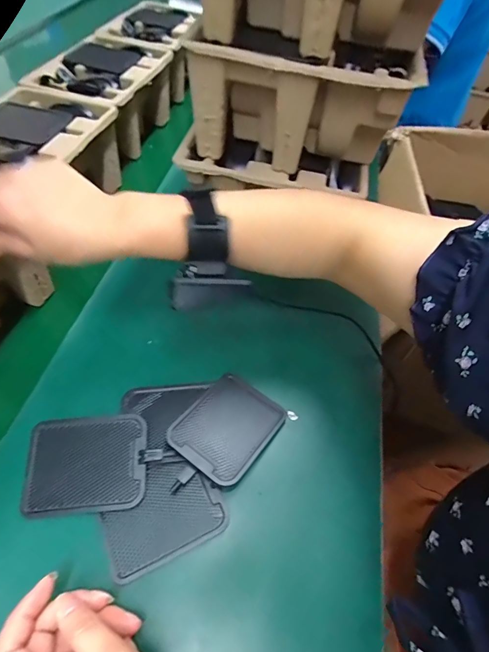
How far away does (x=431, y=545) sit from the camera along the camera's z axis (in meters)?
0.233

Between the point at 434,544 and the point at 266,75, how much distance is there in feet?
1.367

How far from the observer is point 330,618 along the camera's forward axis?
36.3 cm

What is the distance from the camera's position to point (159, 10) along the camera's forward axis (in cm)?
82.0

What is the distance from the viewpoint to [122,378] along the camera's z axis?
1.375ft

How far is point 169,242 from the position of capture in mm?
289

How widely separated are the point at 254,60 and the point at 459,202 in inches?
25.04

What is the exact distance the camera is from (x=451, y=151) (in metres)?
0.705

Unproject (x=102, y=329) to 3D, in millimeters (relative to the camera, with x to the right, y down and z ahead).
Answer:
(-160, 5, 414)

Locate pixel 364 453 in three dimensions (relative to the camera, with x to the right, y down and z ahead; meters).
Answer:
(0.144, 0.154, 0.422)

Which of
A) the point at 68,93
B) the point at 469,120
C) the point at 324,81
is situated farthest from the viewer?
the point at 469,120

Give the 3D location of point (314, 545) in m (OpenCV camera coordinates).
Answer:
(0.081, 0.256, 0.403)

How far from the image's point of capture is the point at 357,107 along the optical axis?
36.9 centimetres

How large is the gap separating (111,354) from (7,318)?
0.124m

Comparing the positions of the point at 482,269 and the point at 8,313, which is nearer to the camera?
the point at 482,269

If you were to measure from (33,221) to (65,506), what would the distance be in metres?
0.226

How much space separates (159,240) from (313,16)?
240 millimetres

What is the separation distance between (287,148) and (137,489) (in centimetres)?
37.9

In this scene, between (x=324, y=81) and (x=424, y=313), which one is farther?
(x=324, y=81)

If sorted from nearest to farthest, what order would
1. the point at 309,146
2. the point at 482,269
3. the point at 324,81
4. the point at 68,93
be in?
the point at 482,269 < the point at 324,81 < the point at 309,146 < the point at 68,93

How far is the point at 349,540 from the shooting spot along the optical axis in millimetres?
400

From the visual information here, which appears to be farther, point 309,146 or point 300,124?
point 309,146

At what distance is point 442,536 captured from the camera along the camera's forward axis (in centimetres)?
22.9
